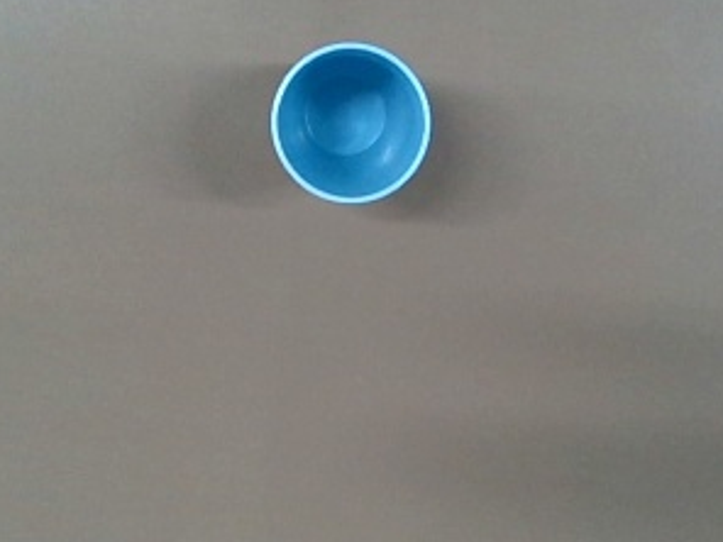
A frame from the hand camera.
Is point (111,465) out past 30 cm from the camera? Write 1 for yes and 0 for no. 1
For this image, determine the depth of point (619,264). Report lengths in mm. Somewhere near 589 mm.
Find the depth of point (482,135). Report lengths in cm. The depth is 57.1 cm.
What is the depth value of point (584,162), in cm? Roughly 57.6 cm from the viewpoint.
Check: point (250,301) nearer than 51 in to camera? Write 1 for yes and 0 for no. 1
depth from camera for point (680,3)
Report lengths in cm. The camera is 55.9 cm from point (680,3).
